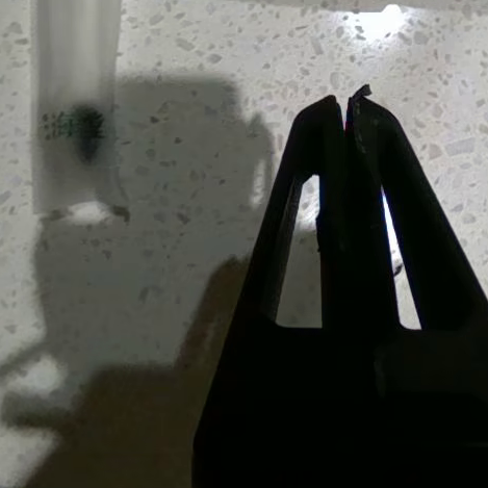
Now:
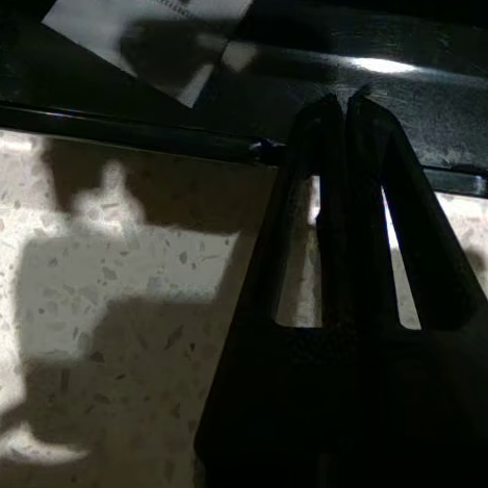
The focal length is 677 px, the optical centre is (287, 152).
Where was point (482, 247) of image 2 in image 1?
out of view
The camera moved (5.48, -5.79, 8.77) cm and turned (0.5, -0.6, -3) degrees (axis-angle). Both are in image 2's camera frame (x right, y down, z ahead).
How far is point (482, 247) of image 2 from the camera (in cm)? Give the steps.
Same point in image 1: out of view, so can't triangulate
Depth by eye ≈ 16.8 cm
